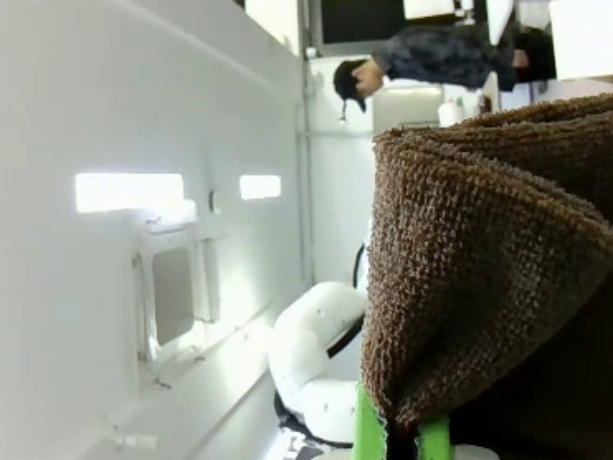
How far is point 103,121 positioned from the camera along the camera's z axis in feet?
8.919

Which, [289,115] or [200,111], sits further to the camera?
[289,115]

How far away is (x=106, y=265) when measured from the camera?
269.1 cm

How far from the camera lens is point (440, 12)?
4.681m

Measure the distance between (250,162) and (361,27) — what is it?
2.468m

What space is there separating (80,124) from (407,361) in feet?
8.760

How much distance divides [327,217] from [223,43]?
2454 mm

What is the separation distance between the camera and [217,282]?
390.5 cm

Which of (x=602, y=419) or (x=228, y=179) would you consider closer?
(x=602, y=419)

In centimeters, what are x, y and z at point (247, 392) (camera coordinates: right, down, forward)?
(-42.7, 118.3, 426.0)

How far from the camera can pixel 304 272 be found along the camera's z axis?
5.948m

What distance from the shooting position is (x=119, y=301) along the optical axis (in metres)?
2.791

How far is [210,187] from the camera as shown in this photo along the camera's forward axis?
392.9 centimetres

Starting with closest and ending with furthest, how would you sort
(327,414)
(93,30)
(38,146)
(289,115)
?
(327,414)
(38,146)
(93,30)
(289,115)

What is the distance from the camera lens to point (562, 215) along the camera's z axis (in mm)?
108

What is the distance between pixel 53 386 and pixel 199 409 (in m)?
1.394

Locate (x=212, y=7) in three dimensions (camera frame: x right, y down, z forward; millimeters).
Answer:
(-656, -1575, 4037)
